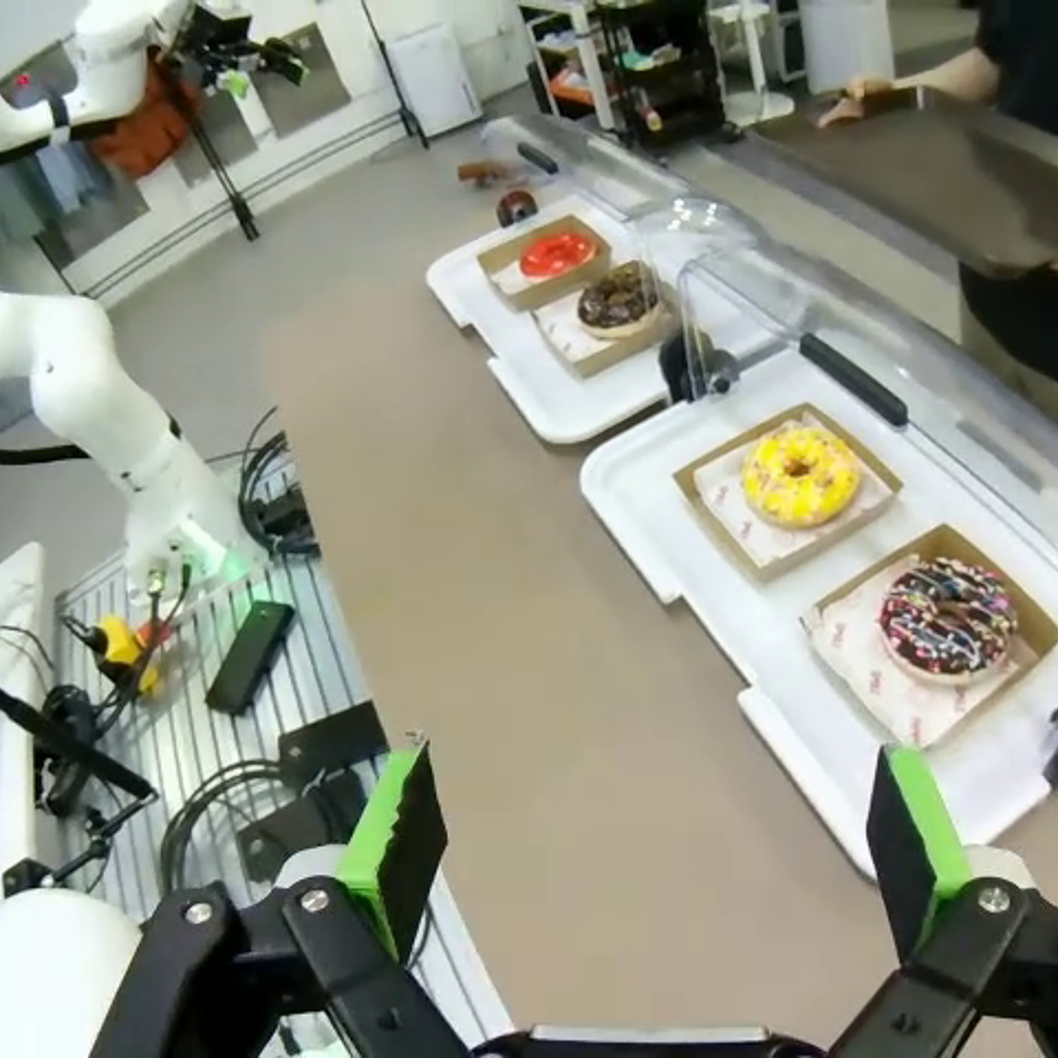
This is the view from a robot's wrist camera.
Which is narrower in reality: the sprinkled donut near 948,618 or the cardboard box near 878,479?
The sprinkled donut.

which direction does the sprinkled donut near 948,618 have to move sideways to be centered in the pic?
Left.

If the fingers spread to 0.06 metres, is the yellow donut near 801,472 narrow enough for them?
No.

